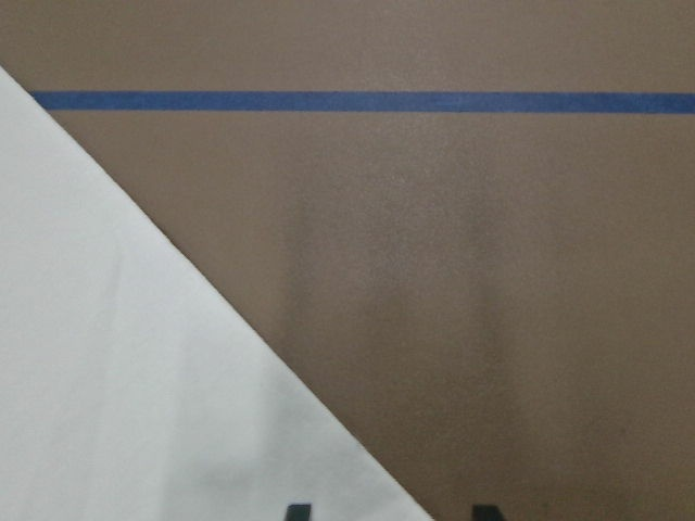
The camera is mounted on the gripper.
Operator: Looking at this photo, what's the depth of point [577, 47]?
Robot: 8.5 in.
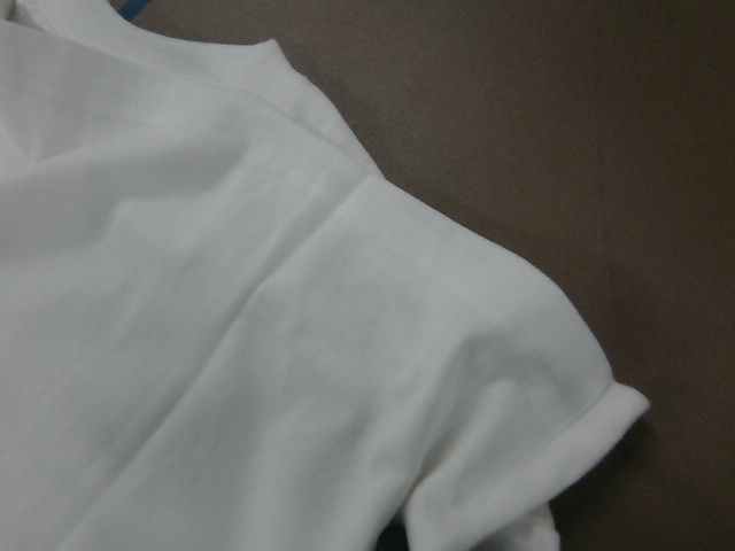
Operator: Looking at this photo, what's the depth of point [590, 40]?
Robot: 7.4 in.
